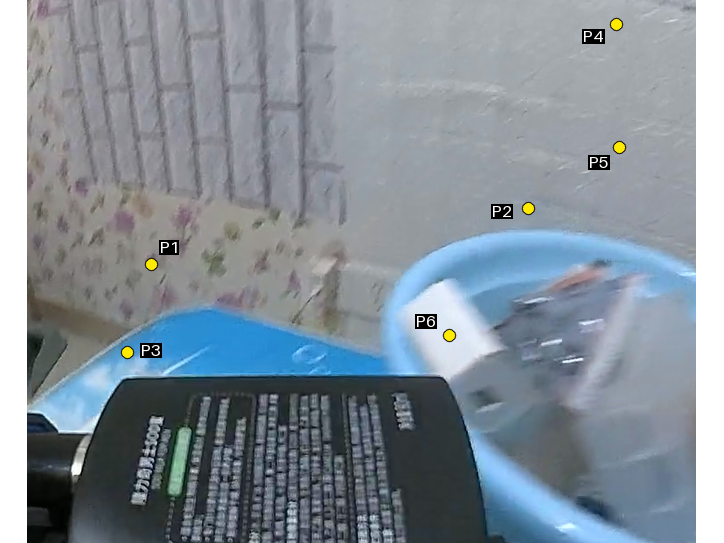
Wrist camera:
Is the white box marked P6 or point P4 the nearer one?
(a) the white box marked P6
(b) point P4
a
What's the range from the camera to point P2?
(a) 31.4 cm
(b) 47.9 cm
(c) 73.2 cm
c
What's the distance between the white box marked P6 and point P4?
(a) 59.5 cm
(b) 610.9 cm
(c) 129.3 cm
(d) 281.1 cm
a
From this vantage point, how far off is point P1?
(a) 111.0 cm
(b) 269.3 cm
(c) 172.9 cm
a
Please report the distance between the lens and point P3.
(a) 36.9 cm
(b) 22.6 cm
a
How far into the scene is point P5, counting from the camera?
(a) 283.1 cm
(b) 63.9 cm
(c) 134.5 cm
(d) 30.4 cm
b
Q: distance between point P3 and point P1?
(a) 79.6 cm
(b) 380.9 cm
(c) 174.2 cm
a
